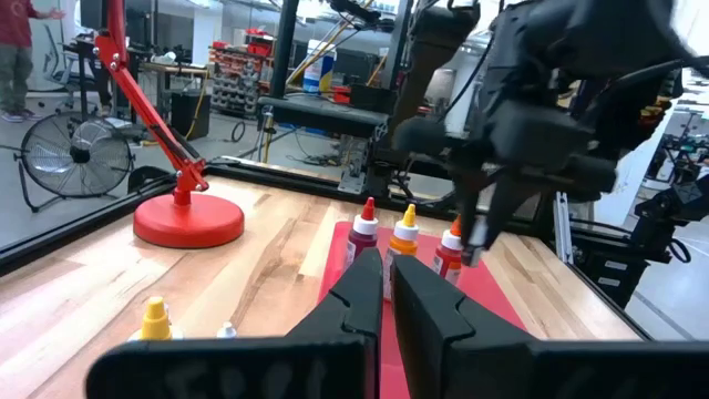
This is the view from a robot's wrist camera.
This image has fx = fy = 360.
Operator: Compute the depth of pixel [78, 182] in camera coordinates. Answer in cm.
Robot: 214
Operator: Compute the depth of pixel [305, 123] in camera coordinates. Answer in cm.
Robot: 106
Operator: Compute the depth of pixel [151, 221] in camera coordinates. Answer in cm.
Robot: 47
Operator: Compute the depth of pixel [269, 241] in camera coordinates. Answer in cm.
Robot: 52
Operator: Compute the depth of pixel [360, 275] in camera coordinates. Answer in cm.
Robot: 8
